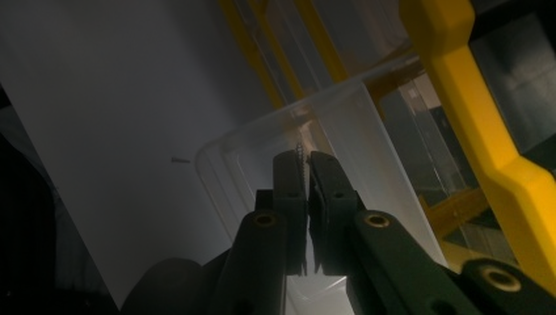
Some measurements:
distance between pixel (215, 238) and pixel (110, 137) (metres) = 0.194
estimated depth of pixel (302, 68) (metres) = 0.278
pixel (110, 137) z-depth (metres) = 0.376
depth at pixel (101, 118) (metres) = 0.375
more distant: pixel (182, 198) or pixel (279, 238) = pixel (182, 198)
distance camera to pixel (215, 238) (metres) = 0.391
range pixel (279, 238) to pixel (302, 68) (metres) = 0.239
